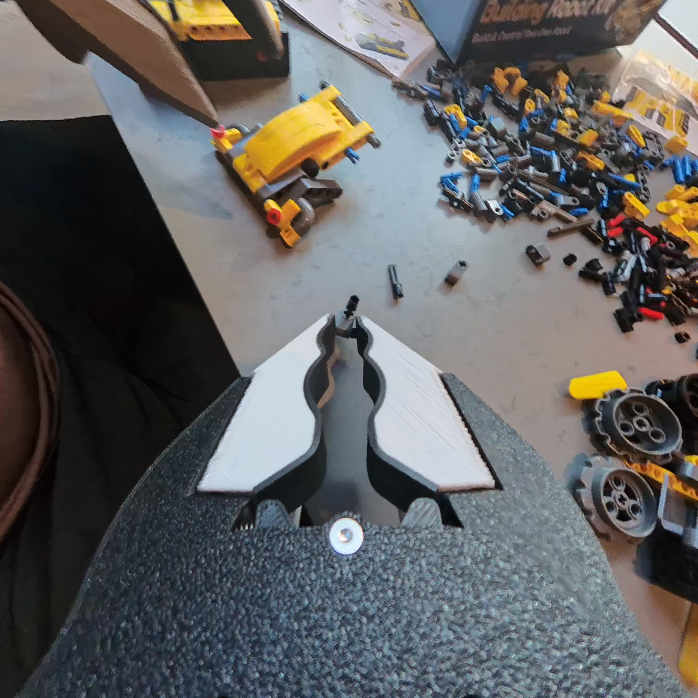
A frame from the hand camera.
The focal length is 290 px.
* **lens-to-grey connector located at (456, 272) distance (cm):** 17.7
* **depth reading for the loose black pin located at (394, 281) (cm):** 17.2
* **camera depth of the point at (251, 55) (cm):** 20.0
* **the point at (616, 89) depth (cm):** 28.2
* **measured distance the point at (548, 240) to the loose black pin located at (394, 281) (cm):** 12.6
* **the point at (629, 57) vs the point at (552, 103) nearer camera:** point at (552, 103)
